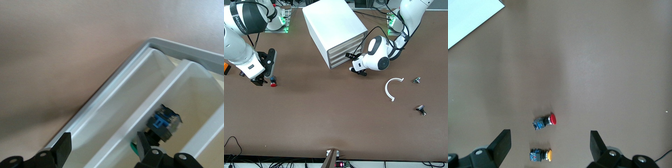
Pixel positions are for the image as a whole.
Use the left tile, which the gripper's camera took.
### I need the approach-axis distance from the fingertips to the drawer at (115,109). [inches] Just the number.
3.3

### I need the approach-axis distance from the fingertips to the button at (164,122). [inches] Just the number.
0.4

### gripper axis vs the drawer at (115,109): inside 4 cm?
yes

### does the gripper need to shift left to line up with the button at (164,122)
no

